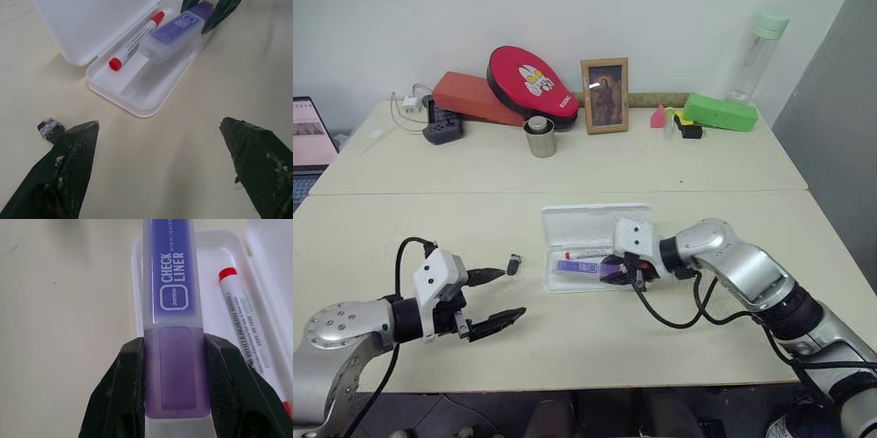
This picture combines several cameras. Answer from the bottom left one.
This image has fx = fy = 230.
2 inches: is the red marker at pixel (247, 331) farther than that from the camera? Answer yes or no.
Yes.
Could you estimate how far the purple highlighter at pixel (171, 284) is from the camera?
Approximately 3.9 inches.
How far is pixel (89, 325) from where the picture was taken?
Approximately 6.5 inches.
